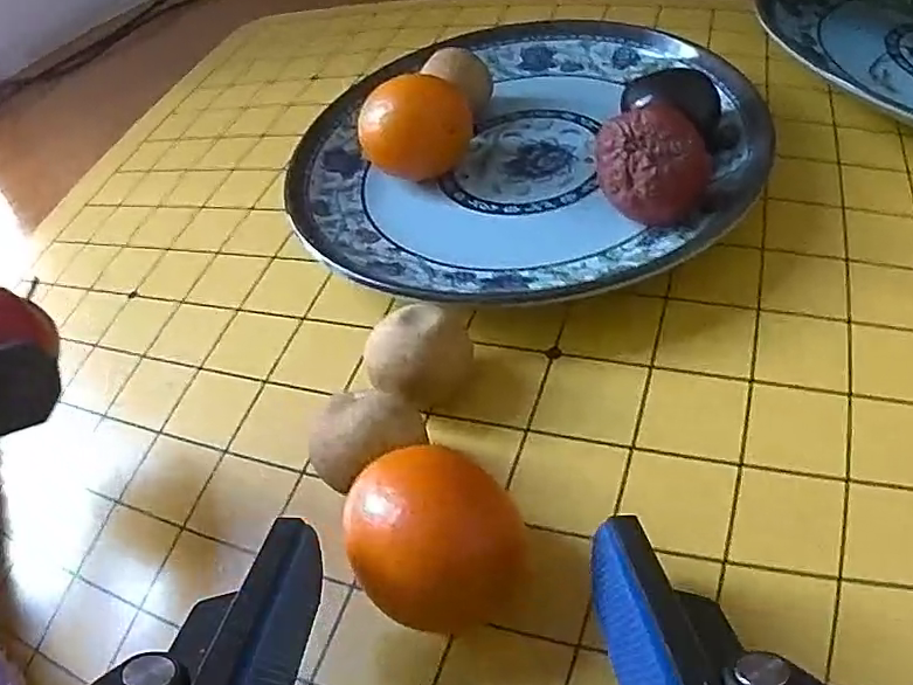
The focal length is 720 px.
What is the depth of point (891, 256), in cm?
16.8
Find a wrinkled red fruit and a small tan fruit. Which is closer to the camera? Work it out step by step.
Wrinkled red fruit: at (649, 152), depth ~ 16.6 cm
Small tan fruit: at (357, 427), depth ~ 13.9 cm
Depths: 13.9 < 16.6
Closer to the camera: small tan fruit
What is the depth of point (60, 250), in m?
0.25
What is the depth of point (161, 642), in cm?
13.9
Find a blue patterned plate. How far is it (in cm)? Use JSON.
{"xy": [519, 226], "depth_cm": 19.6}
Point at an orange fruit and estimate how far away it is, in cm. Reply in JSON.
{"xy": [435, 542], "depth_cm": 11.2}
